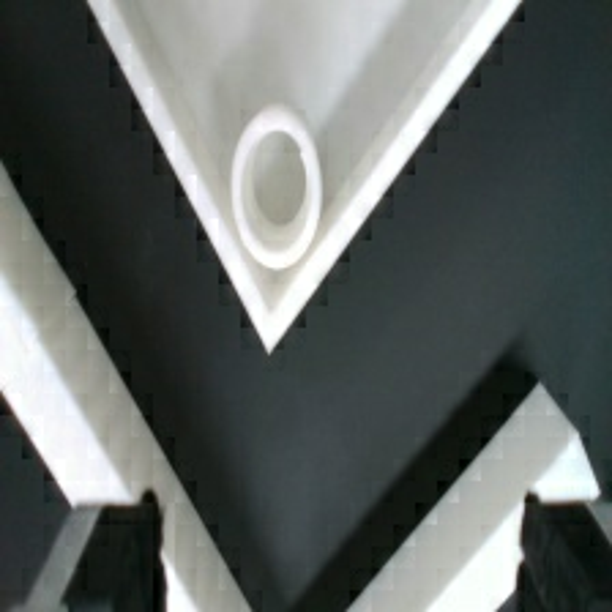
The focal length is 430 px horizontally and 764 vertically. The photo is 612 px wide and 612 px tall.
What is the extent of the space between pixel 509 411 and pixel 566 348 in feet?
0.100

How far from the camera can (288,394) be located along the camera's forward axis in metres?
0.200

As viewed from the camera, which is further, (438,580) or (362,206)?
(438,580)

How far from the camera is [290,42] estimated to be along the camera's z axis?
175 mm

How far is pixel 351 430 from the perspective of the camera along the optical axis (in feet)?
0.671

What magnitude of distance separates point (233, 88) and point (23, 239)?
0.091 m

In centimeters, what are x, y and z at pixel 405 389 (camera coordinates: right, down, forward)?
(4.5, 2.3, 20.2)

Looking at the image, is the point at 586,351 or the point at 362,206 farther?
the point at 586,351

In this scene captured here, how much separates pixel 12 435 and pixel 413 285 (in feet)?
0.619

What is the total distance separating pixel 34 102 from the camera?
176 mm

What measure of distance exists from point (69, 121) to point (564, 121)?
8.16 inches

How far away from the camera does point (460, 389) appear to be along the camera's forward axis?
20.4 centimetres

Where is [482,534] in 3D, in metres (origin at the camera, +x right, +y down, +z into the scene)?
(0.075, 0.057, 0.189)

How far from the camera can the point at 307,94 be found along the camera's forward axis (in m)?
0.179

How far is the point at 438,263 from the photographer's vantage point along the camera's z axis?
19.3cm

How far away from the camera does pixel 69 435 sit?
0.170 m
